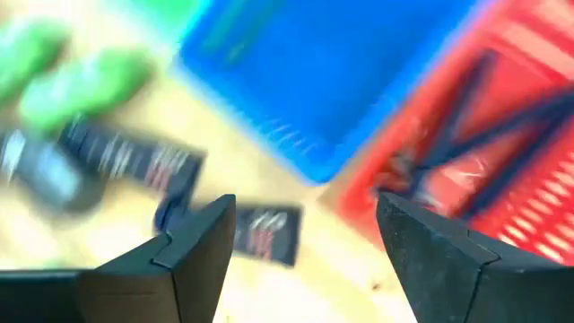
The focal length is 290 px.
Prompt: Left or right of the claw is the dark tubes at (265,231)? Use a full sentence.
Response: To center on the dark tubes at (265,231), the arm must translate left.

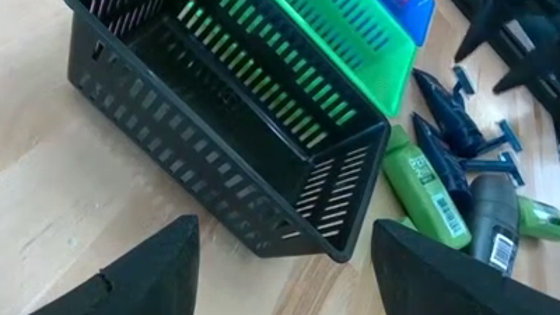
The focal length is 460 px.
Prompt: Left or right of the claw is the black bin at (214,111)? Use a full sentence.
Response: To center on the black bin, the arm must translate left.

